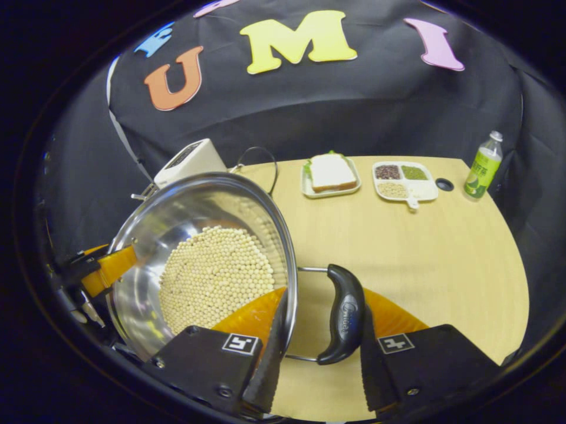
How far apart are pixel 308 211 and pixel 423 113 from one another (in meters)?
0.578

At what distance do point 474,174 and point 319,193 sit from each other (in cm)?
39.9

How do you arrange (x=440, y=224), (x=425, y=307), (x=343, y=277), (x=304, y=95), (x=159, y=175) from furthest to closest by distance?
(x=304, y=95), (x=159, y=175), (x=440, y=224), (x=425, y=307), (x=343, y=277)

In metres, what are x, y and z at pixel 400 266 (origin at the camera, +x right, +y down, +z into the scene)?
(0.207, 0.113, 0.280)

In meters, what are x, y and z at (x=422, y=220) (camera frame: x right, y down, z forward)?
(0.295, 0.019, 0.324)

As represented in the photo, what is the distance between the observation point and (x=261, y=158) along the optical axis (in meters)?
0.702

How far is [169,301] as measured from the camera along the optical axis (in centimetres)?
19.5

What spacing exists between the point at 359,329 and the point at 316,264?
26.4 centimetres

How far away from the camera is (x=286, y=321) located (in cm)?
9.6

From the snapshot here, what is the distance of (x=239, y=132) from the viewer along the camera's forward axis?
669mm

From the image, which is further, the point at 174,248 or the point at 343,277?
the point at 174,248

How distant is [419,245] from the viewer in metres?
0.291

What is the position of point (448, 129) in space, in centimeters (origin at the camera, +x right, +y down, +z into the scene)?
(59.6, -37.2, 43.9)

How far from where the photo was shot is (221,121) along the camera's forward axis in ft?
2.081

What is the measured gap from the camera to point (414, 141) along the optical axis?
53.9 cm

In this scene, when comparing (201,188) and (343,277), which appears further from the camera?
(201,188)

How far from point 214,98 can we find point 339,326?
2.543ft

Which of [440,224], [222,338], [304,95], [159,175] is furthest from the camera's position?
[304,95]

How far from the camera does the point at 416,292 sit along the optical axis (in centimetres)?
23.2

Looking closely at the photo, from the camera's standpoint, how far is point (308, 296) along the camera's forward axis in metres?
0.294

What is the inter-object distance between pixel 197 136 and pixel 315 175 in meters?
0.565

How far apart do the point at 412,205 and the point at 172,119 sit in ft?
3.001

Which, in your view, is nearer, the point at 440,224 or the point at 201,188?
the point at 201,188
